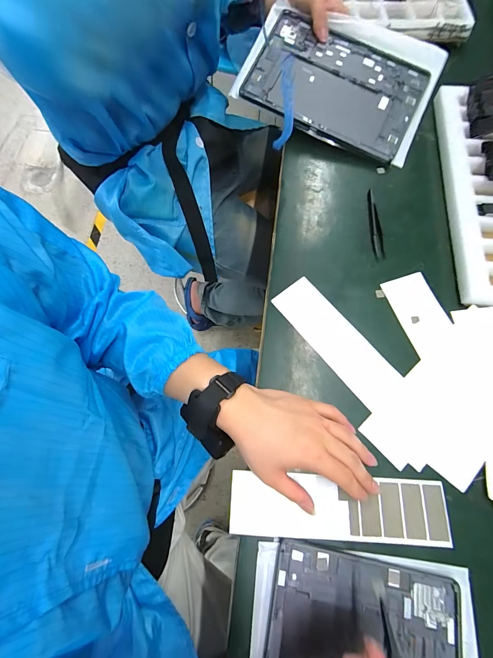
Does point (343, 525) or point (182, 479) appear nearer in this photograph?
point (343, 525)

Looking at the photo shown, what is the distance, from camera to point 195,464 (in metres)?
0.457

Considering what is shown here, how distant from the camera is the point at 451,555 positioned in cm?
29.5

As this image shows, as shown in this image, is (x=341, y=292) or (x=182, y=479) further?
(x=182, y=479)

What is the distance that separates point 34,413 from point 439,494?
0.374 m

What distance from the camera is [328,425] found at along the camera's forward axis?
309 mm

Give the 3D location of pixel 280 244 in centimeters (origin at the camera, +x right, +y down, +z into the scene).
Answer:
(4.7, -11.7, 42.1)

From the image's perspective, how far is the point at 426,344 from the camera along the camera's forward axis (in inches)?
14.40

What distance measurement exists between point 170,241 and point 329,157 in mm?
329

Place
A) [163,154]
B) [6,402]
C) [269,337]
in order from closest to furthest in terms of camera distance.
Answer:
[6,402], [269,337], [163,154]

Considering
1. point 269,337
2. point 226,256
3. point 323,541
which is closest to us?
point 323,541

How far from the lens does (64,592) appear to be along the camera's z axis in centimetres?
19.6

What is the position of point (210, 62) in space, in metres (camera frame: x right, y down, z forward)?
(-0.062, -0.461, 0.527)

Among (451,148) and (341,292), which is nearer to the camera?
(341,292)

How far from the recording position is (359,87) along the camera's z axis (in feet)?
1.555

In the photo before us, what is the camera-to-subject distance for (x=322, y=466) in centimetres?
28.3

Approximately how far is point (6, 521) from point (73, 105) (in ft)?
1.570

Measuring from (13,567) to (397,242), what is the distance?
0.484 metres

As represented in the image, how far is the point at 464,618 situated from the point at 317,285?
1.174ft

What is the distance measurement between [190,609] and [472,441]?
0.447 meters

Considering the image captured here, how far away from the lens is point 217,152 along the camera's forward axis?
0.623 metres

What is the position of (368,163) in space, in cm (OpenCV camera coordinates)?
(18.6, -25.2, 46.3)

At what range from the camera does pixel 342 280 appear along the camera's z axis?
1.295ft
